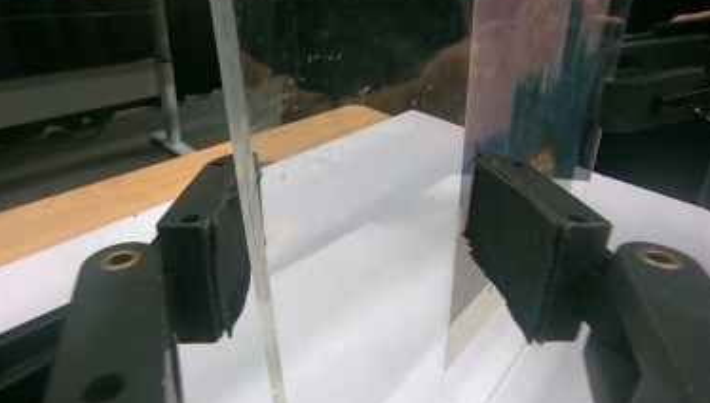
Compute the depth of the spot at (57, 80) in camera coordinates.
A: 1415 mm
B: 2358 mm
A: 1415 mm
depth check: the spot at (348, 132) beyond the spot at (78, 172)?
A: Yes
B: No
B: No
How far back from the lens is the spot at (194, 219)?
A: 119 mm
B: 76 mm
B: 76 mm
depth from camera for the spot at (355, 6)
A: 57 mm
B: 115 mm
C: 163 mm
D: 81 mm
D: 81 mm
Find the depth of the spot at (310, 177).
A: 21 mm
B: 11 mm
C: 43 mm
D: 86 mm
D: 86 mm
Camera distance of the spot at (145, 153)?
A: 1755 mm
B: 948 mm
A: 1755 mm
